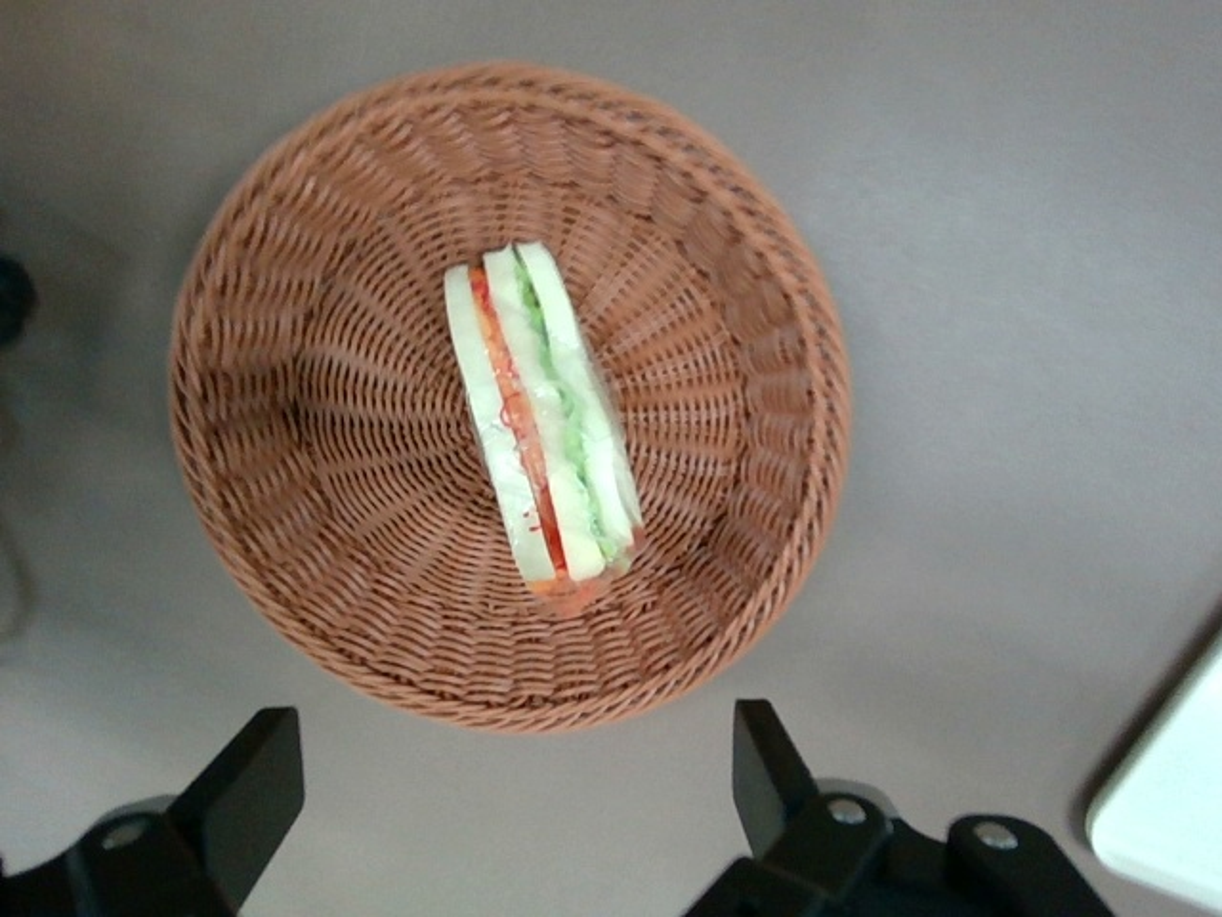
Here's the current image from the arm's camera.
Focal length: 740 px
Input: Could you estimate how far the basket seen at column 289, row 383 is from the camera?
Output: 354 millimeters
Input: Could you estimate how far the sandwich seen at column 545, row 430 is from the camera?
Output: 271 millimeters
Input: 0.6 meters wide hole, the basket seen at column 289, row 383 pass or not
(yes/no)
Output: Yes
